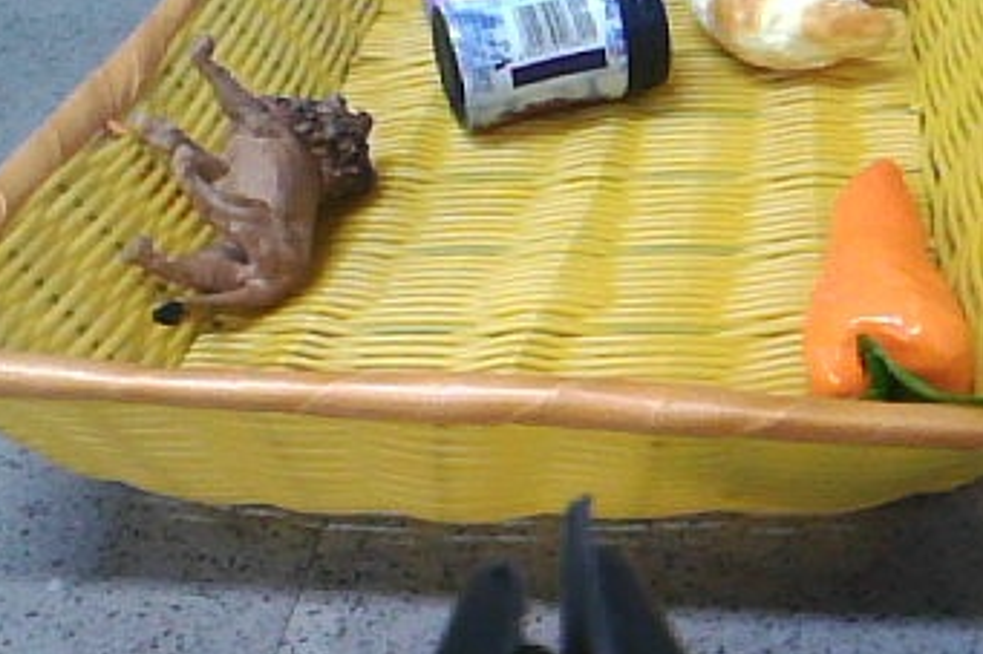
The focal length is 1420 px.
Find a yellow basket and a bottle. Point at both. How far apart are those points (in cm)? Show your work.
Yellow basket: at (552, 315), depth ≈ 41.2 cm
Bottle: at (583, 33), depth ≈ 49.0 cm
Difference across the image ≈ 9.6 cm
Depth difference = 49.0 - 41.2 = 7.8 cm
Distance = sqrt(difference across the image^2 + depth difference^2) = sqrt(9.6^2 + 7.8^2) = 12.4 cm
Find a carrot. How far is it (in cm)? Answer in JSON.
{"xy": [886, 292], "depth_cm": 34.5}
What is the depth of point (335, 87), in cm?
54.0
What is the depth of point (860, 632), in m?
0.32
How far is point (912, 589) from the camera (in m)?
0.33
